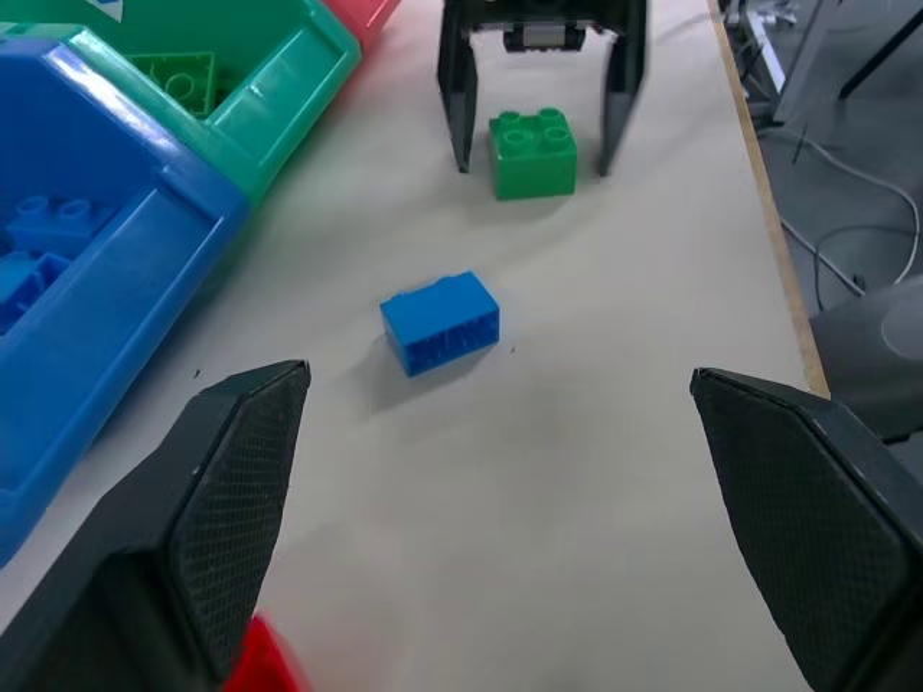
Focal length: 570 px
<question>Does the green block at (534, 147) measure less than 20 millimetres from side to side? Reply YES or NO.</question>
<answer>NO.</answer>
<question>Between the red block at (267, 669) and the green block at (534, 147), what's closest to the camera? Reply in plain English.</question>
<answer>The red block, by the look of it.</answer>
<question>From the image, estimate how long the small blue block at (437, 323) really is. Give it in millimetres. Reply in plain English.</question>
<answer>It's 34 millimetres long.</answer>
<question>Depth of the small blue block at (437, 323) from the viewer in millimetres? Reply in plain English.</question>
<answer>Estimated at 171 millimetres.</answer>
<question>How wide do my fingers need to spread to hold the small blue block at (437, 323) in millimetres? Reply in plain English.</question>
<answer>That'd be about 24 millimetres.</answer>
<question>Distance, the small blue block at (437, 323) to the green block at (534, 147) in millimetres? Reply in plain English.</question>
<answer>approx 98 millimetres</answer>
